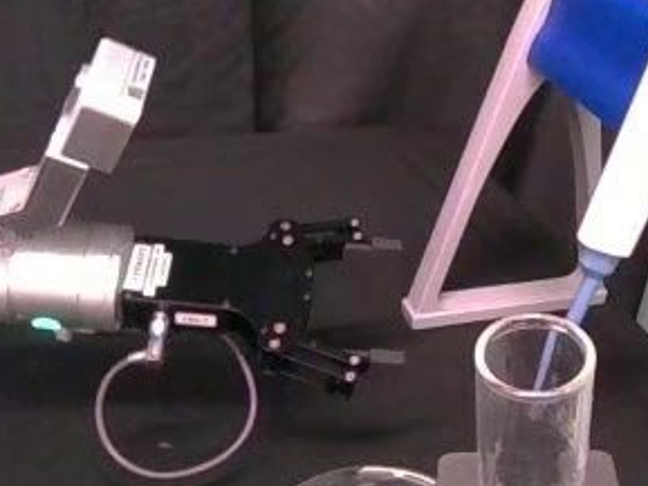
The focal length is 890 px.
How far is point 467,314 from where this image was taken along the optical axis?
65.1 cm

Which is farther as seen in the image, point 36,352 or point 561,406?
point 36,352

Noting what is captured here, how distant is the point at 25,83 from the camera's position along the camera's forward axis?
842 millimetres

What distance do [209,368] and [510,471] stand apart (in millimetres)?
478

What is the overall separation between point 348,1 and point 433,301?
0.365m

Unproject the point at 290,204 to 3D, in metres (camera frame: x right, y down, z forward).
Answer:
(-0.027, -0.034, 0.800)

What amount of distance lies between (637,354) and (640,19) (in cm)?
27.5

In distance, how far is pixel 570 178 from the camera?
1016 mm

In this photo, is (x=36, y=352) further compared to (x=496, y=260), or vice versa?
(x=496, y=260)

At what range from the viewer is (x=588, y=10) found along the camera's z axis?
501 mm

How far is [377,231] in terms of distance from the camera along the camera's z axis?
2.500ft

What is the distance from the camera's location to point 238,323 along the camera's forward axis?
0.482 m

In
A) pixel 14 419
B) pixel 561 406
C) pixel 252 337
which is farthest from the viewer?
pixel 14 419

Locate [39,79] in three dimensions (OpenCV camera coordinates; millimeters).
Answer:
(-255, -150, 843)

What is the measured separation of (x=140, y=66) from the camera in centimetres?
38.1

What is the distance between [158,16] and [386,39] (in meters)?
0.223

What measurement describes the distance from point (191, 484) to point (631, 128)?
1.011 feet

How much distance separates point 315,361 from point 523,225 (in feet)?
1.209

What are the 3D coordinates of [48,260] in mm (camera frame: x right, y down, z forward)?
(-134, 8, 463)

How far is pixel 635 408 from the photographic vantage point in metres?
0.581

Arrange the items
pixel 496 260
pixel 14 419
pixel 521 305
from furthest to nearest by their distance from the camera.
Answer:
pixel 496 260
pixel 521 305
pixel 14 419

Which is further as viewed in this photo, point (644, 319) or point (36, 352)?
point (644, 319)

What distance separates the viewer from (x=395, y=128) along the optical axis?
3.093ft
